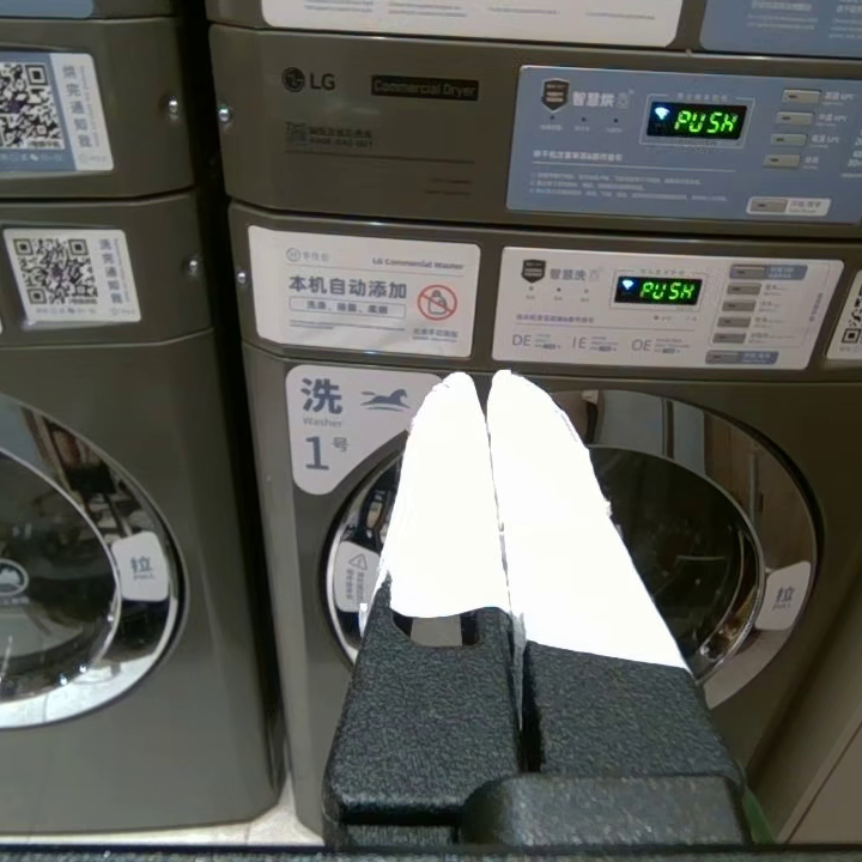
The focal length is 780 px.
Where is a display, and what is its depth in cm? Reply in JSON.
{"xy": [680, 121], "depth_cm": 54.1}
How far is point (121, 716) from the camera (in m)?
0.982
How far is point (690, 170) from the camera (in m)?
0.560
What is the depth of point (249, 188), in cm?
59.7
